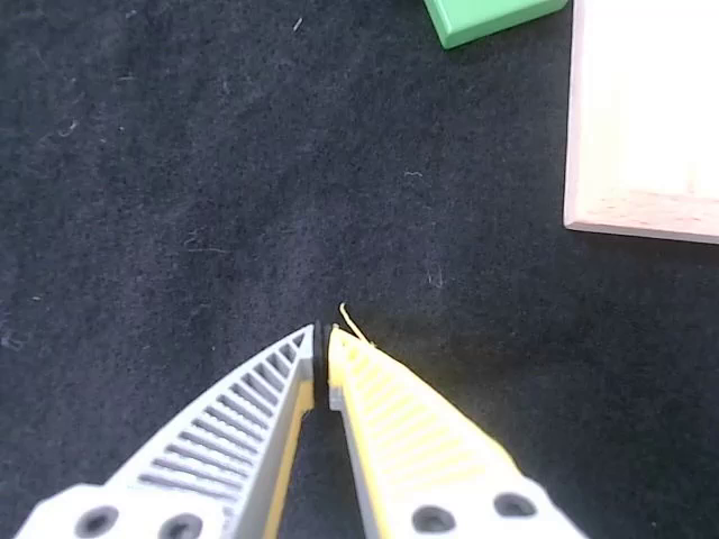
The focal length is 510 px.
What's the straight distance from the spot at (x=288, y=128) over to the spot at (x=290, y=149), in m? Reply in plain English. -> Just about 0.006 meters.
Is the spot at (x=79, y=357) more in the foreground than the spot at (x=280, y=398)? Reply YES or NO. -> NO
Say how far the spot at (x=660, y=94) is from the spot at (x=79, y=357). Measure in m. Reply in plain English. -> Roughly 0.171 meters in a straight line.
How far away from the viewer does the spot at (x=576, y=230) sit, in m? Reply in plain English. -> The spot at (x=576, y=230) sits about 0.139 meters away.
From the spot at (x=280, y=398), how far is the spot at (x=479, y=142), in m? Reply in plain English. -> Close to 0.088 meters.
